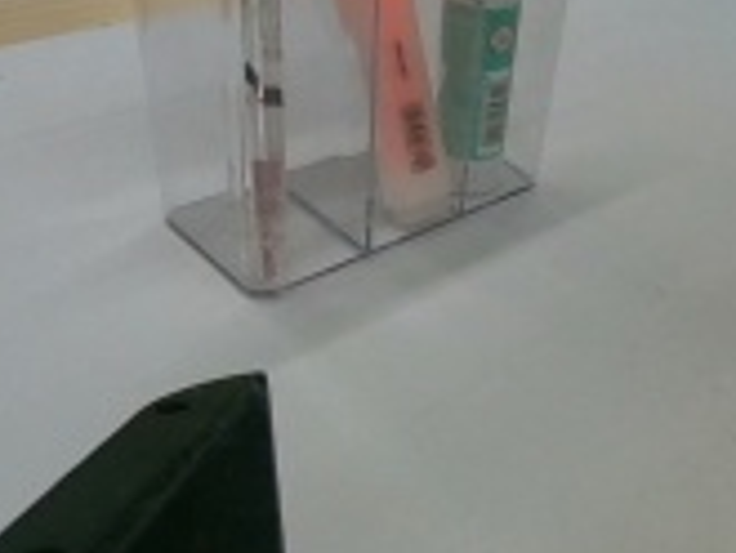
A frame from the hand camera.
What depth would a depth sensor at the camera report for the point at x=314, y=416 (cm)?
Answer: About 27.6 centimeters from the camera.
Which one's further back, the point at x=702, y=82 or the point at x=180, y=372?
Answer: I think the point at x=702, y=82.
The point at x=385, y=425 — depth (cm)?
Answer: About 27.3 centimeters from the camera.
What's the range from the camera to the point at x=568, y=376 (cm)?
Answer: About 29.1 centimeters.
